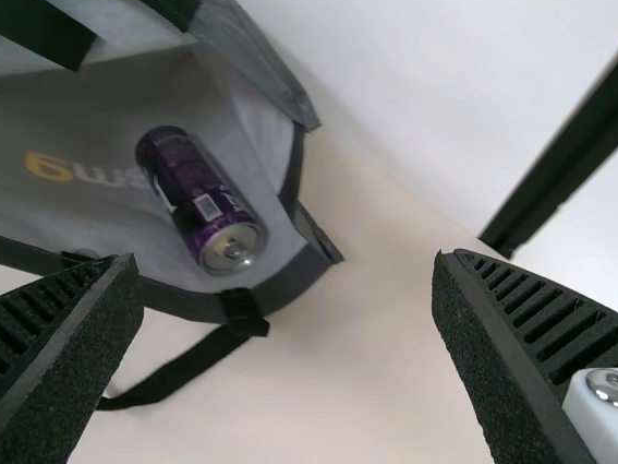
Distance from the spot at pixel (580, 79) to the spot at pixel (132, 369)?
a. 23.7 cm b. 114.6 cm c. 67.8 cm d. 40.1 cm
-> d
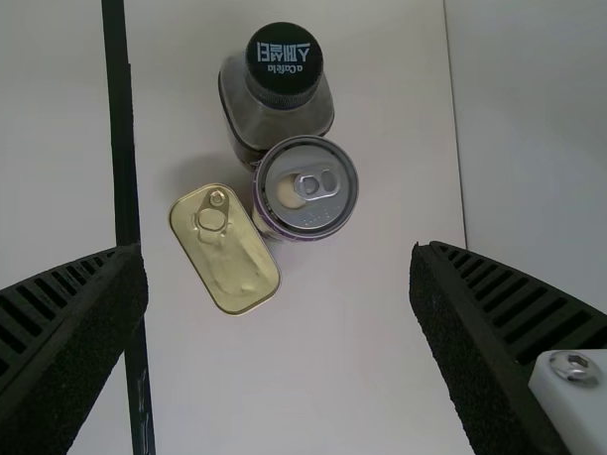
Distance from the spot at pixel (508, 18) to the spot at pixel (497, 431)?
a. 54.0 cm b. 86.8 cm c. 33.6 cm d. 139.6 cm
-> c
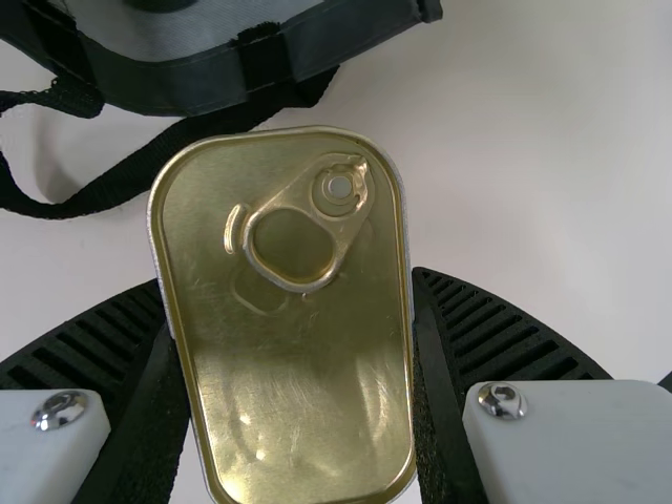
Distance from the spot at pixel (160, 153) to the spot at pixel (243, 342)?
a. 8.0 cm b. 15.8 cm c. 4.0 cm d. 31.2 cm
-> b
